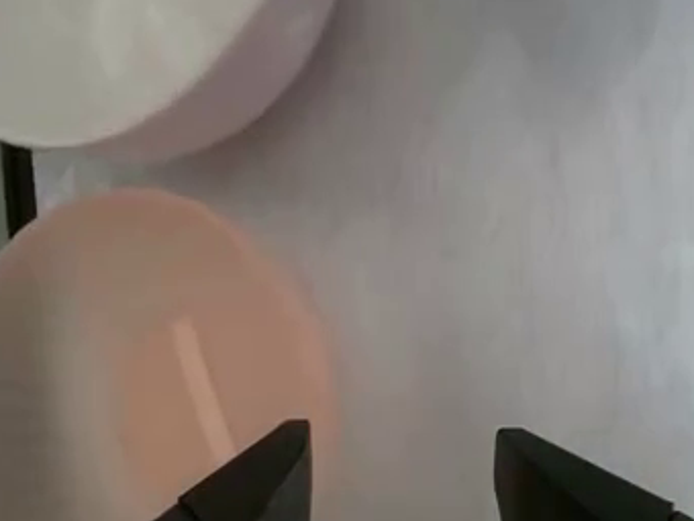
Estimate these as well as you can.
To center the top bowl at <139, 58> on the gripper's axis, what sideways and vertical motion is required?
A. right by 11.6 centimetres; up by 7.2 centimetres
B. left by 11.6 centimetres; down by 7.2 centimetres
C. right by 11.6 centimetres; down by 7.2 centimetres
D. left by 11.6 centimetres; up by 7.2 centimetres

D

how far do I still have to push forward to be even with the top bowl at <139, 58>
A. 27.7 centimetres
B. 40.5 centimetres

A

